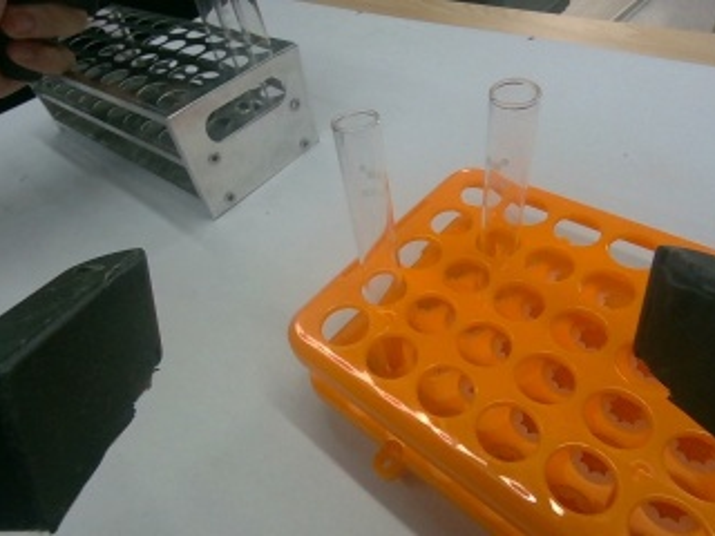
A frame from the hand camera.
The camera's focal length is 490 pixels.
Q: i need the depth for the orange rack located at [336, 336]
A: Depth: 18.2 cm.
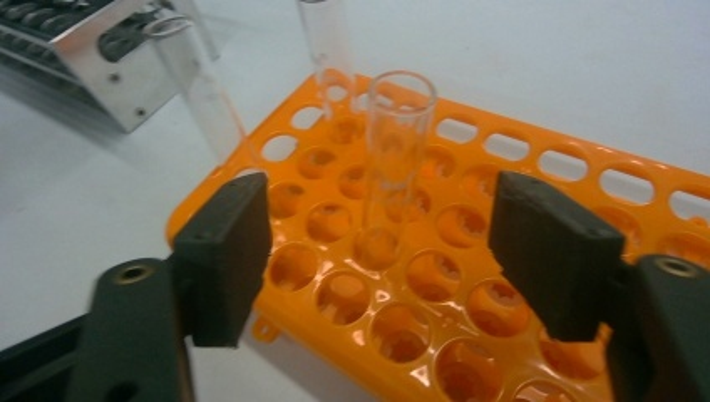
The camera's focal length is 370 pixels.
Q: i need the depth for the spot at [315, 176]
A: Depth: 15.9 cm.
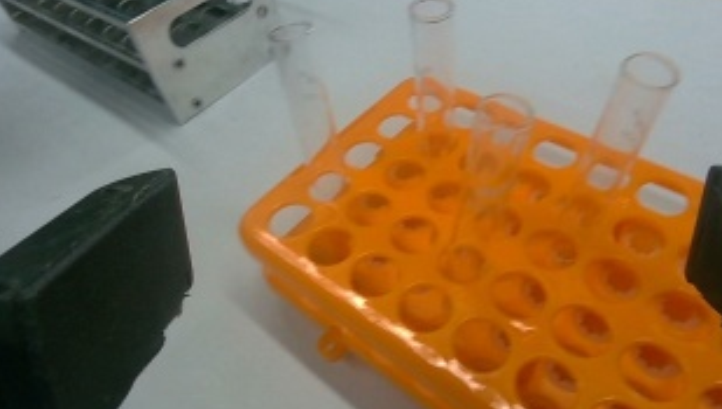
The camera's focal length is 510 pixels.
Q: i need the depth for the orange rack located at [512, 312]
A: Depth: 16.4 cm.
